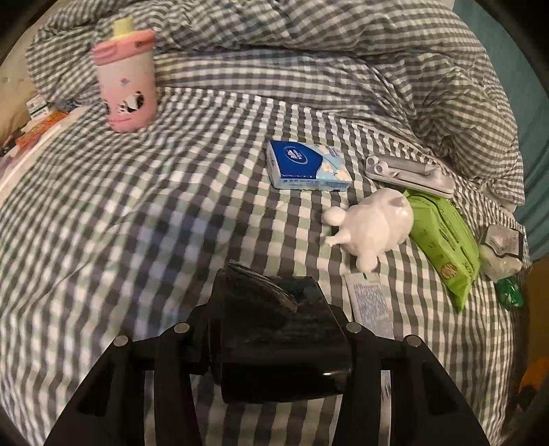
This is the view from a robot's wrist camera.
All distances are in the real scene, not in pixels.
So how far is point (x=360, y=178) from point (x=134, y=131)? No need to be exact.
Estimated: 29 centimeters.
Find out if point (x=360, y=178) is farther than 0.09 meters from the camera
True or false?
True
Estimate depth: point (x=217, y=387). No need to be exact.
That's 10 centimeters.
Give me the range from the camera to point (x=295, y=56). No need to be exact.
Its depth is about 24 centimeters.
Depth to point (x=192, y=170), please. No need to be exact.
The depth is 17 centimeters.
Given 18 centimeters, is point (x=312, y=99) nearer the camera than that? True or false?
False
